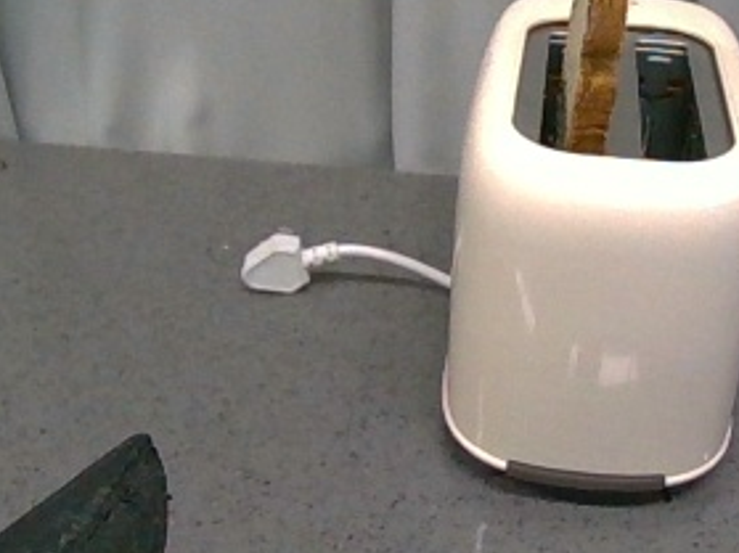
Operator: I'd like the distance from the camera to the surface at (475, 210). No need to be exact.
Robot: 422 mm
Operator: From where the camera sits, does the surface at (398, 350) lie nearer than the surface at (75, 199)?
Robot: yes
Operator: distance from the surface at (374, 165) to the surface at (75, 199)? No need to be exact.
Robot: 201 mm
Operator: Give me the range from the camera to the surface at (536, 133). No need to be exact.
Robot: 430 mm
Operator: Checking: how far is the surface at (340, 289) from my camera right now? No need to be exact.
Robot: 621 mm
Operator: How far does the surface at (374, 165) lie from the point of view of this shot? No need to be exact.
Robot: 757 mm
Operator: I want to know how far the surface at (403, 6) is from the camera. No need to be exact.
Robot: 680 mm
